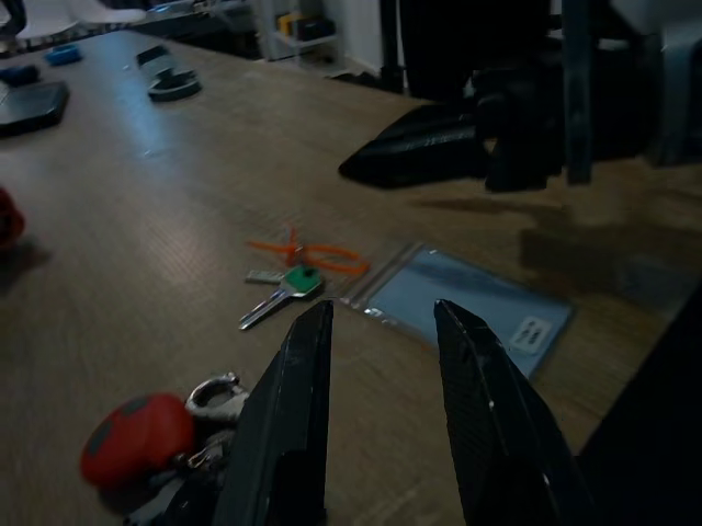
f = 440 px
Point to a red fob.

[134, 438]

